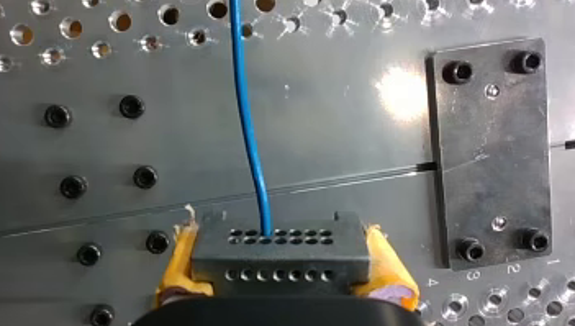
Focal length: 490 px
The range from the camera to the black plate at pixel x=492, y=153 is 9 in.
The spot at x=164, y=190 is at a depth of 8 in.
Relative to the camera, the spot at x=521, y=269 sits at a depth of 9 in.
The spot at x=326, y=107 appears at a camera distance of 9 in.
